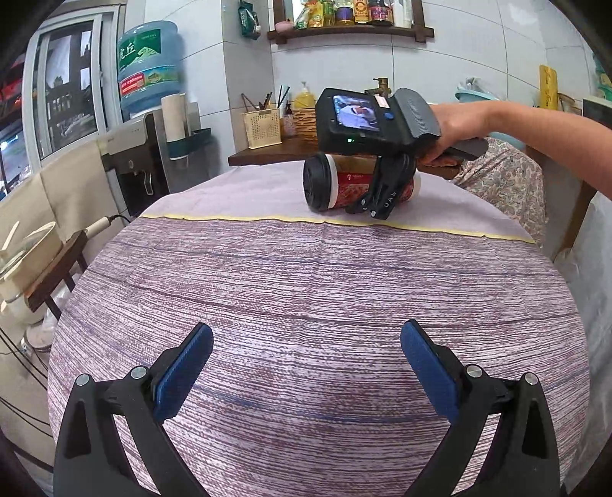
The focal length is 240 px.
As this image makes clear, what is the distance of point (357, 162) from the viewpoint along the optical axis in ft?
0.989

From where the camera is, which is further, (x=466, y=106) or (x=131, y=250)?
(x=131, y=250)

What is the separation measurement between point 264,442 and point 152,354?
0.126 metres

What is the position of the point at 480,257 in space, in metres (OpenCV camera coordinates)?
(0.226, 0.001, 0.245)

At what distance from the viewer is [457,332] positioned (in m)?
0.170

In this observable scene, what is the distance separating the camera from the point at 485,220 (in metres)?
0.313

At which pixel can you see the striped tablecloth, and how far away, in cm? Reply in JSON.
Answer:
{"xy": [306, 290], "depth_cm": 22.6}

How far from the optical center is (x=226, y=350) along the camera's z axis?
0.572 feet

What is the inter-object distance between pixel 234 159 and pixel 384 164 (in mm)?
708

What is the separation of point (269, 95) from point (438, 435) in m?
1.016

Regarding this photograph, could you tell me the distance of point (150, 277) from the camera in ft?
0.816

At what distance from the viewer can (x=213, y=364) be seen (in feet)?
0.535

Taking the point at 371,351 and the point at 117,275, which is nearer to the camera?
the point at 371,351

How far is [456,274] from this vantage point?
22.7 centimetres

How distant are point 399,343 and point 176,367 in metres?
0.162

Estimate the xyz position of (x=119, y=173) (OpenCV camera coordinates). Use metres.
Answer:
(-0.782, -0.345, 0.699)

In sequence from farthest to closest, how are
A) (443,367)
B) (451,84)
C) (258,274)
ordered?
(451,84)
(258,274)
(443,367)

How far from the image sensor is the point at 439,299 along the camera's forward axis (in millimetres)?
202
